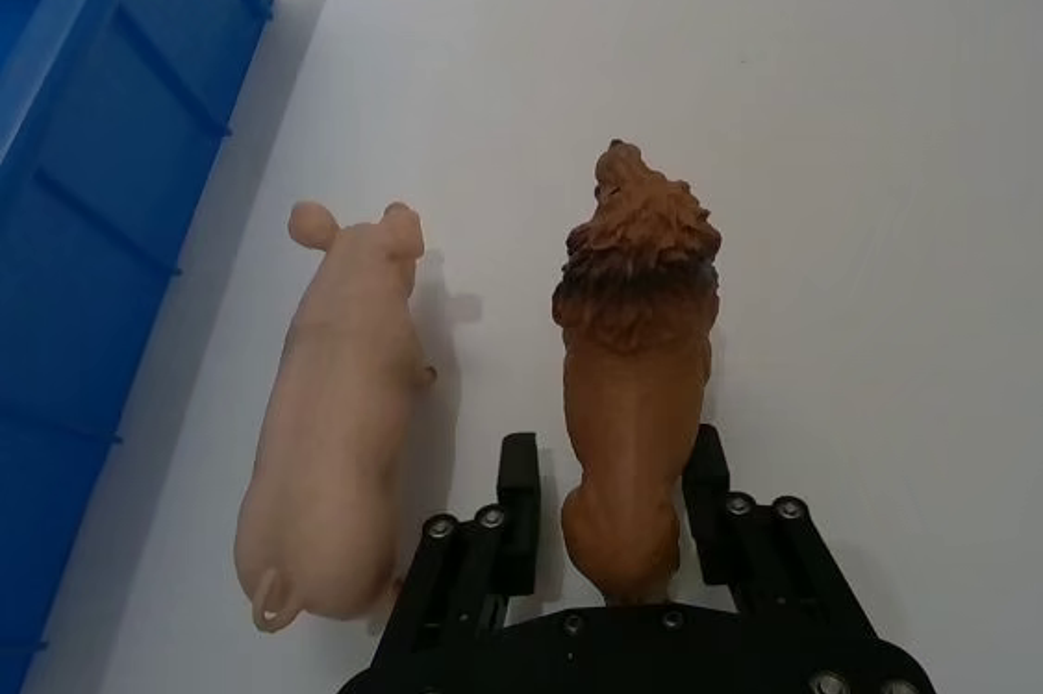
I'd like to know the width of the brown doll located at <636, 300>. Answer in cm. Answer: 2.9
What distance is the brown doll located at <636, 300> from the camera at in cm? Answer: 14.4
